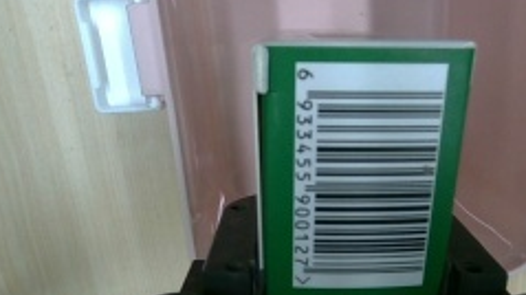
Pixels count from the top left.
From the image, the width of the white barcode label @ x=370, y=104 is estimated at 2.1 cm.
